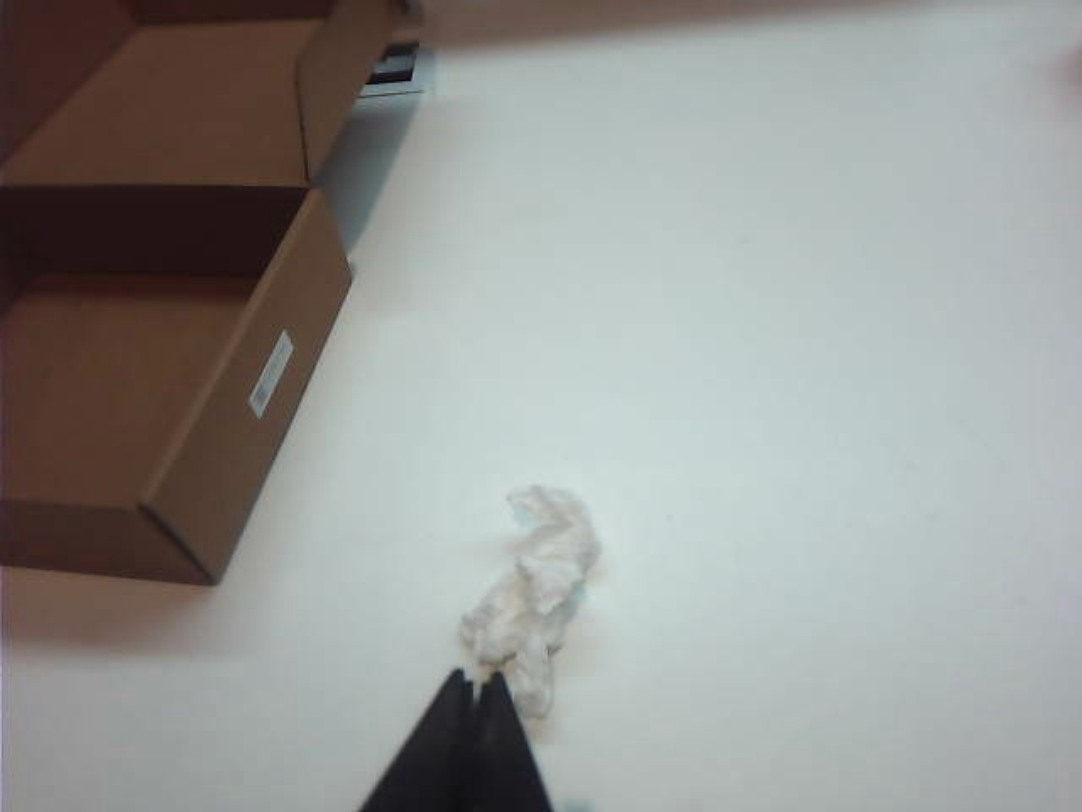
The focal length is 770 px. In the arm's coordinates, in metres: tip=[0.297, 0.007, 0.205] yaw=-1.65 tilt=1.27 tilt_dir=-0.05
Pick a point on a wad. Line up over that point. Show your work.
Wad: pixel (538, 589)
Going straight down, the gripper lands: below the picture
Gap right in the picture ≈ -0.014 m
Gap up in the picture ≈ 0.108 m
Picture right, in the arm's axes = (cos(yaw), sin(yaw)) = (cos(-1.65), sin(-1.65)) = (-0.079, -0.997)
Picture up, in the arm's axes = (-sin(yaw), cos(yaw)) = (0.997, -0.079)
Move = gap right * picture right + gap up * picture up = -0.014 * (-0.079, -0.997) + 0.108 * (0.997, -0.079) = (0.109, 0.005) m
Target = tip + move = (0.297, 0.007) + (0.109, 0.005) = (0.406, 0.012) m
Distance to move = sqrt(0.109^2 + 0.005^2) = 0.109 m
Lined up already (within 0.02 m)? 0.109 >= 0.02, so no
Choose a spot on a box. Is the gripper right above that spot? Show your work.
Box: pixel (203, 457)
Going straight down, the gripper lands: below the picture
Gap right in the picture ≈ -0.141 m
Gap up in the picture ≈ 0.143 m
Picture right, in the arm's axes = (cos(yaw), sin(yaw)) = (cos(-1.65), sin(-1.65)) = (-0.079, -0.997)
Picture up, in the arm's axes = (-sin(yaw), cos(yaw)) = (0.997, -0.079)
Move = gap right * picture right + gap up * picture up = -0.141 * (-0.079, -0.997) + 0.143 * (0.997, -0.079) = (0.154, 0.129) m
Target = tip + move = (0.297, 0.007) + (0.154, 0.129) = (0.451, 0.136) m
Distance to move = sqrt(0.154^2 + 0.129^2) = 0.201 m
Lined up (within 0.02 m)? 0.201 >= 0.02, so no
